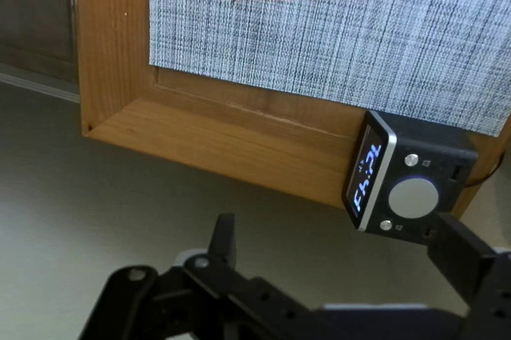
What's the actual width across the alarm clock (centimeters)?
9.6 centimetres

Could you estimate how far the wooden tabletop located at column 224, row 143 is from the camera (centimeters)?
37.5 centimetres

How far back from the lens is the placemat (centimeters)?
31.2 centimetres

